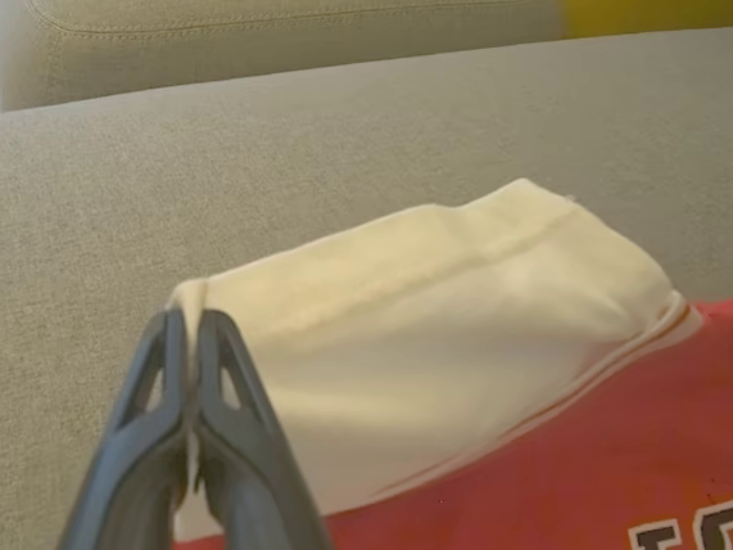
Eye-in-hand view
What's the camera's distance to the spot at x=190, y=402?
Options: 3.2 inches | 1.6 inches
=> 3.2 inches
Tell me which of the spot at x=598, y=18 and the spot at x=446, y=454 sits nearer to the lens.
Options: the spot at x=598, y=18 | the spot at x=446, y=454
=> the spot at x=446, y=454
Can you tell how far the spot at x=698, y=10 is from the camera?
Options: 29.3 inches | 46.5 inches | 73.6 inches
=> 29.3 inches
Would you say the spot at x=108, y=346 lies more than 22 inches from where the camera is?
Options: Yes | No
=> No
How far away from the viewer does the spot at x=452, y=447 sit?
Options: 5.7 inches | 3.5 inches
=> 5.7 inches
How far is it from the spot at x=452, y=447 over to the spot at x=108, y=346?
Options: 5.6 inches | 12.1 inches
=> 5.6 inches
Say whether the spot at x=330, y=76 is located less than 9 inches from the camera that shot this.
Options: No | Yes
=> No
